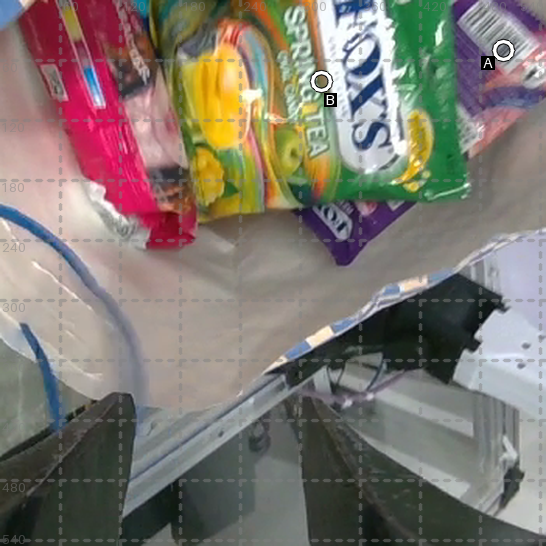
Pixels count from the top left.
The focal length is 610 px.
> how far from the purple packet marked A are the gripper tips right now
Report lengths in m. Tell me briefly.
0.267 meters away.
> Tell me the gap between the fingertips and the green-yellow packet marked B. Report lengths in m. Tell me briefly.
approx 0.233 meters
